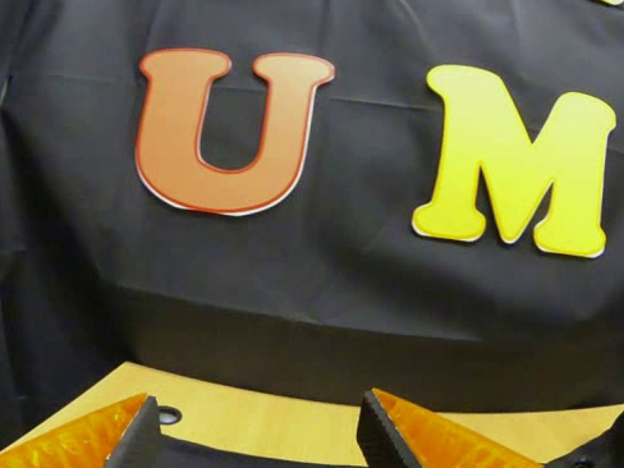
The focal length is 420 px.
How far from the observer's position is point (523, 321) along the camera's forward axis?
1.917ft

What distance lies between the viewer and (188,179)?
591 millimetres

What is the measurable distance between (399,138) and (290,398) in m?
0.51

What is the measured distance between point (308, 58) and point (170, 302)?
48.5 centimetres

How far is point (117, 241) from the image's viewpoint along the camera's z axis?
1.967ft

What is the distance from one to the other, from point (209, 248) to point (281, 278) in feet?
0.39

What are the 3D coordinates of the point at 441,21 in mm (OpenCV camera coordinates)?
(225, -398, 573)

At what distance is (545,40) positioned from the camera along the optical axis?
55.6 cm

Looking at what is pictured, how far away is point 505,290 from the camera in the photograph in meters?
0.57

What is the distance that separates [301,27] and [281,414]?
2.337ft

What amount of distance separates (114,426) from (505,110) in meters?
0.63

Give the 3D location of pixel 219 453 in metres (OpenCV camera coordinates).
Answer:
(-0.116, 0.333, 0.464)

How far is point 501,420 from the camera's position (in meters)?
0.64

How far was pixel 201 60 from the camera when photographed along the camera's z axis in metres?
0.59

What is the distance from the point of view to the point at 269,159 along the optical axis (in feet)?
1.91

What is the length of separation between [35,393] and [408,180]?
843mm

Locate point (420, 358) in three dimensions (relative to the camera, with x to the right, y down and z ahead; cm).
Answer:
(17.5, 22.2, 60.8)

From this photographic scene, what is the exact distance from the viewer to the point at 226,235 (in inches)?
23.37
